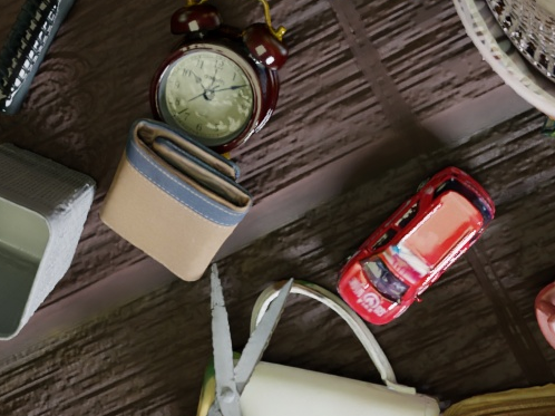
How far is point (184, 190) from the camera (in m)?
0.66
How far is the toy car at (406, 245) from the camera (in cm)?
67.3
